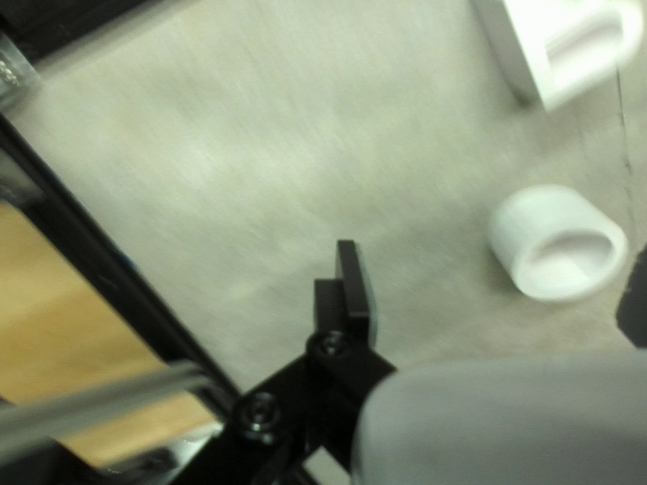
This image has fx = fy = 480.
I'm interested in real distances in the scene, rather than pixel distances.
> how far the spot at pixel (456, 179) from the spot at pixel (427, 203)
0.022 m
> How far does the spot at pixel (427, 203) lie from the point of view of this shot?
0.308 m
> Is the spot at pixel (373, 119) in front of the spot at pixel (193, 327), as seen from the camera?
yes
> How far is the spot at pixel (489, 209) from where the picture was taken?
0.317 m
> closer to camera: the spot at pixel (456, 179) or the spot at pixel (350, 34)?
the spot at pixel (350, 34)
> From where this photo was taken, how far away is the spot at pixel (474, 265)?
0.340 m
